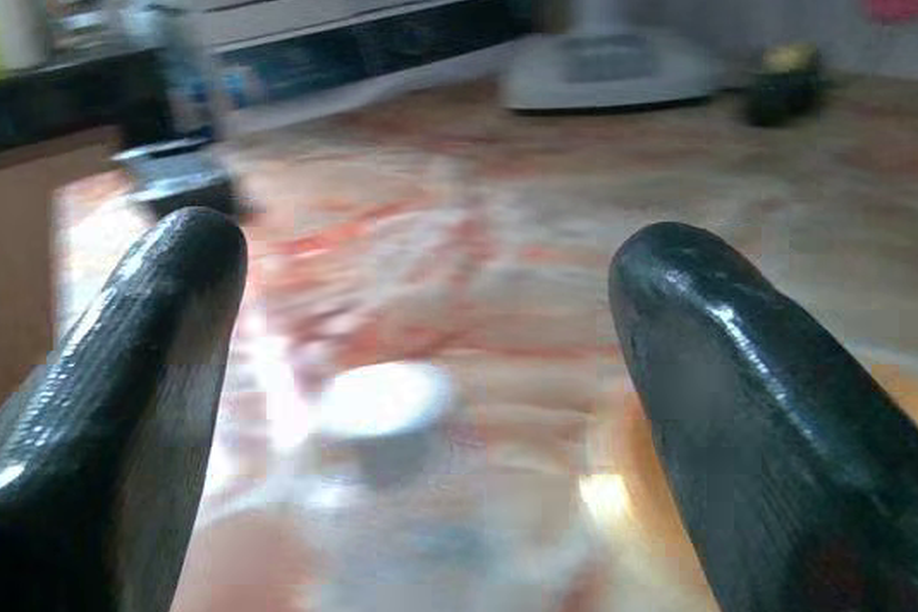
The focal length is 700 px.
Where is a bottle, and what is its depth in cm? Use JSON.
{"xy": [385, 580], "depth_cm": 28.0}
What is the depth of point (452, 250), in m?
0.534
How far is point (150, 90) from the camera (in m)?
1.052
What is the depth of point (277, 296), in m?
0.505
